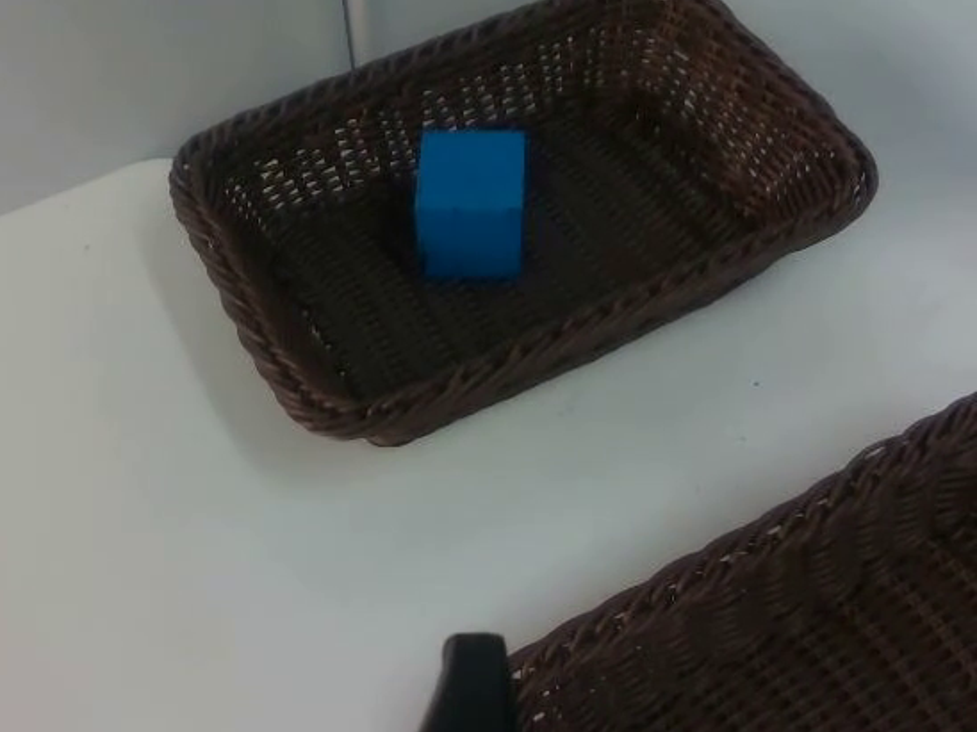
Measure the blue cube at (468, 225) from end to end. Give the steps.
True span ≈ 6.9 cm
Opposite edges: (466, 278), (472, 130)
Span in pixels = sqrt((472 - 466)^2 + (278 - 130)^2) = 148 px
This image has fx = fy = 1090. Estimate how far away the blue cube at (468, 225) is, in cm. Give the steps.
Distance = focal length * true span / span in pixels = 1090 * 6.9 / 148 = 50.8 cm
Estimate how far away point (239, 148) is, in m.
0.526
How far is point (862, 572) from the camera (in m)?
0.447
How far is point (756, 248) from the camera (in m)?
0.476
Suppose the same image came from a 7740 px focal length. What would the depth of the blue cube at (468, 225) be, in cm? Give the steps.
Distance = focal length * true span / span in pixels = 7740 * 6.9 / 148 = 360.9 cm
